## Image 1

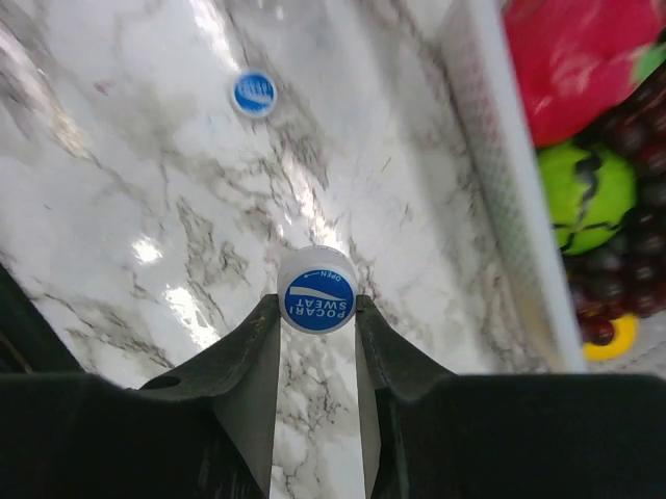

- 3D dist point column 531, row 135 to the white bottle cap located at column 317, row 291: 187 millimetres
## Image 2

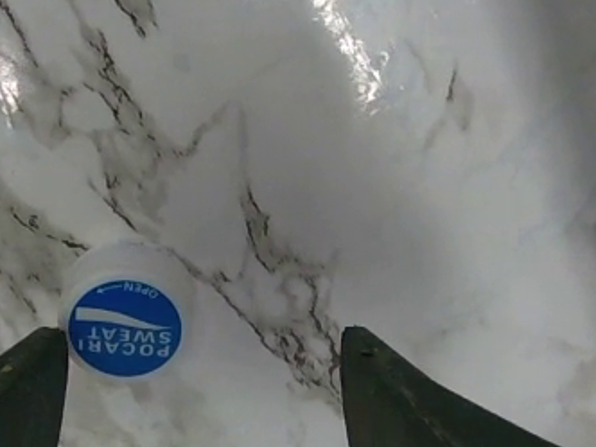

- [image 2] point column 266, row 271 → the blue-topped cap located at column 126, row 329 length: 37 millimetres
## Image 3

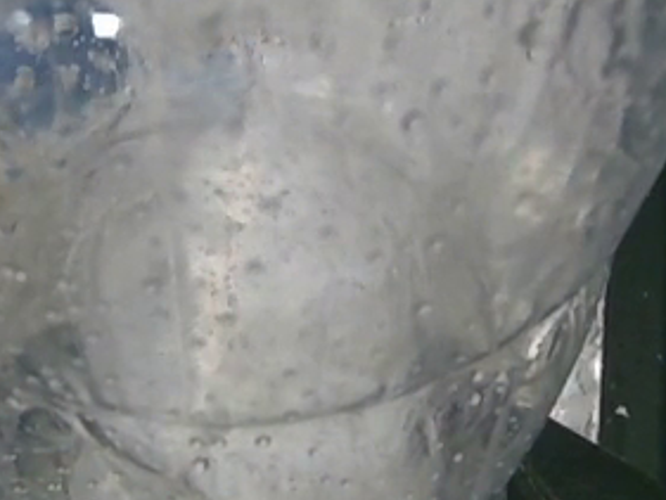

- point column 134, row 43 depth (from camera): 62 millimetres
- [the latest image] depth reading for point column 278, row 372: 69 millimetres
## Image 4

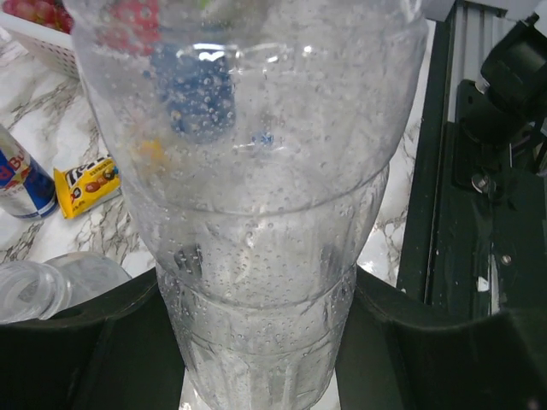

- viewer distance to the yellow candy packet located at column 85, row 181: 348 millimetres
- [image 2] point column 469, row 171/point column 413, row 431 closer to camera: point column 413, row 431
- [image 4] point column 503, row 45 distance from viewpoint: 351 millimetres
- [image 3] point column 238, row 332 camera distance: 68 millimetres
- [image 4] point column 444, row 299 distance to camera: 347 millimetres
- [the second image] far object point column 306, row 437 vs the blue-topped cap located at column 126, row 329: point column 306, row 437
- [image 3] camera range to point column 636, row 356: 406 millimetres
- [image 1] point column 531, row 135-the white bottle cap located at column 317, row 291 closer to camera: the white bottle cap located at column 317, row 291
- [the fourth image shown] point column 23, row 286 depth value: 143 millimetres
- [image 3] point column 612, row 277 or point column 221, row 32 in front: point column 221, row 32
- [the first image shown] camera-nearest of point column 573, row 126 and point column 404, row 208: point column 573, row 126
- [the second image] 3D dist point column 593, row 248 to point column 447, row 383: 49 millimetres
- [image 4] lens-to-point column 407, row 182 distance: 412 millimetres
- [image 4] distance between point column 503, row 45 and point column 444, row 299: 275 millimetres
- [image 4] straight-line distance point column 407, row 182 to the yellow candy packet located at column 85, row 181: 367 millimetres
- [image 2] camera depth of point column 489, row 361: 187 millimetres
